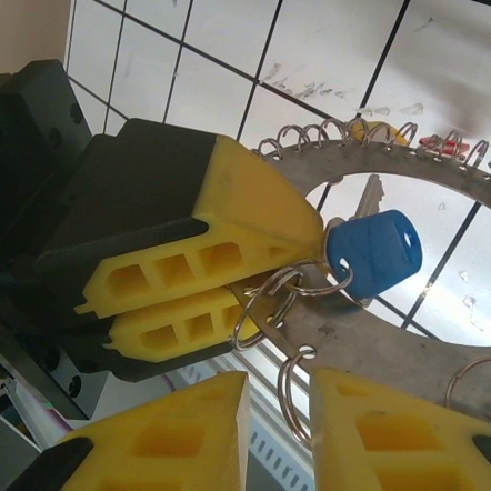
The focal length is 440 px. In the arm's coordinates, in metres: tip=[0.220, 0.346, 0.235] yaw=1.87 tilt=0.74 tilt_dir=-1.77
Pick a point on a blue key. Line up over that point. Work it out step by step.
Blue key: at (373, 252)
Spot straight below the gripper: (339, 352)
Offset right in the picture ≈ 0.001 m
Offset up in the picture ≈ 0.024 m
Picture right, in the arm's axes = (cos(yaw), sin(yaw)) = (cos(1.87), sin(1.87)) = (-0.295, 0.956)
Picture up, in the arm's axes = (-sin(yaw), cos(yaw)) = (-0.956, -0.295)
Move = offset right * picture right + offset up * picture up = 0.001 * (-0.295, 0.956) + 0.024 * (-0.956, -0.295) = (-0.023, -0.006) m
Target = tip + move = (0.220, 0.346) + (-0.023, -0.006) = (0.197, 0.340) m
Distance to move = sqrt((-0.023)^2 + (-0.006)^2) = 0.024 m
Lined up before the move (within 0.02 m)? 0.024 >= 0.02, so no
